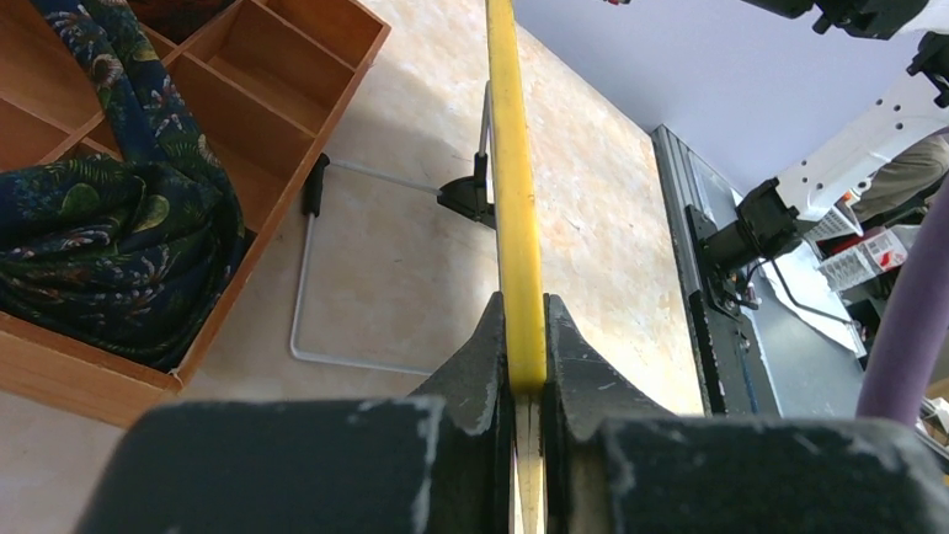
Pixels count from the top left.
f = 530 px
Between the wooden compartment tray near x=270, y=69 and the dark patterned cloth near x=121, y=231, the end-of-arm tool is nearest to the dark patterned cloth.
